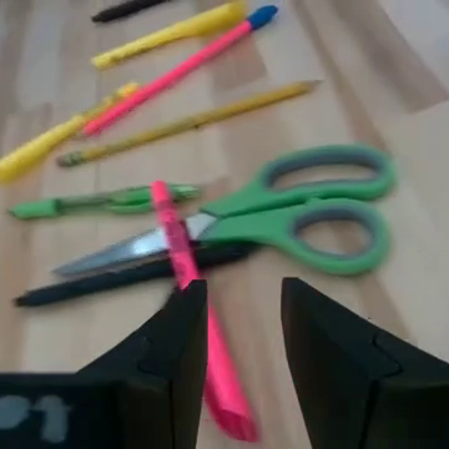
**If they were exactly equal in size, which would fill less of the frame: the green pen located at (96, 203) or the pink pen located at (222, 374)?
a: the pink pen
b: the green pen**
b

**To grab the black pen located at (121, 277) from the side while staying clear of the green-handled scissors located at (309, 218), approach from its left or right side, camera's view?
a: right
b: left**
b

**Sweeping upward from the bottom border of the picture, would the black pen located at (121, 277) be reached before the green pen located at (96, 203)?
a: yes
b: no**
a

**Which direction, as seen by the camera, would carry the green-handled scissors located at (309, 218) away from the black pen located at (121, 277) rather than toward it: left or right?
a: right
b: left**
a

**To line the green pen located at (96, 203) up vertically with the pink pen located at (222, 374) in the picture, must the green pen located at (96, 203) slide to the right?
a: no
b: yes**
b

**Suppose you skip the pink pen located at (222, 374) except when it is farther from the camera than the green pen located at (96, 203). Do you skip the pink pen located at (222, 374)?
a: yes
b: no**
a

